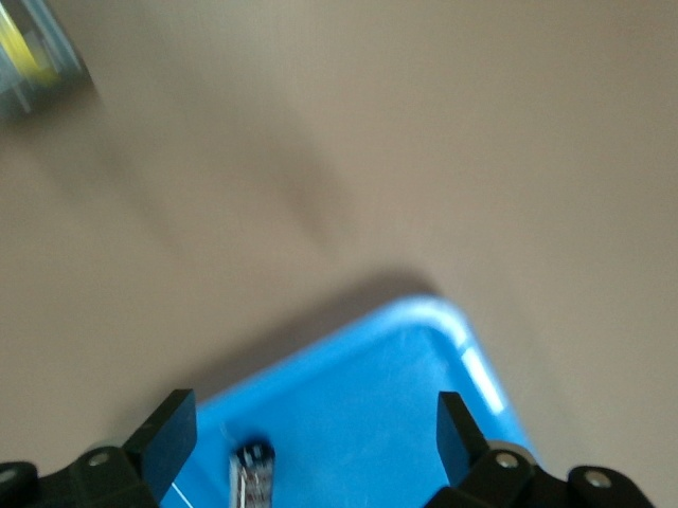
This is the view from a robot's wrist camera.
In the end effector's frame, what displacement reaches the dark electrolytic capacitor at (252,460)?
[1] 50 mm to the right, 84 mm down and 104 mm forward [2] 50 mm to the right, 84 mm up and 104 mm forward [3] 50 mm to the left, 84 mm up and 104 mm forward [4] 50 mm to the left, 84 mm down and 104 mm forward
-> 4
